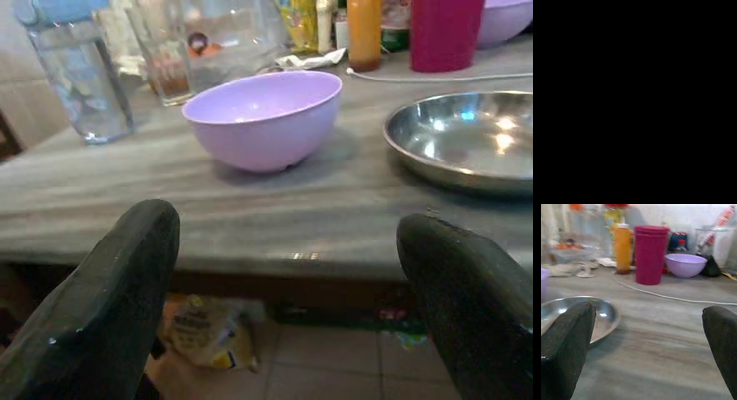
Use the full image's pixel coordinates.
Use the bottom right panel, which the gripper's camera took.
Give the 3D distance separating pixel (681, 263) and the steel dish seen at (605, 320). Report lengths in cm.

33.1 cm.

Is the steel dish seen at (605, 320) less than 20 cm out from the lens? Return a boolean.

False

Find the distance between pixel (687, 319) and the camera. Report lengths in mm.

329 mm.

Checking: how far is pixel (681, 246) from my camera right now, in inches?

25.0 in.

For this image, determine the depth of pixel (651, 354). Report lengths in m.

0.240 m.

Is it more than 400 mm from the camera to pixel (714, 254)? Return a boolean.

True

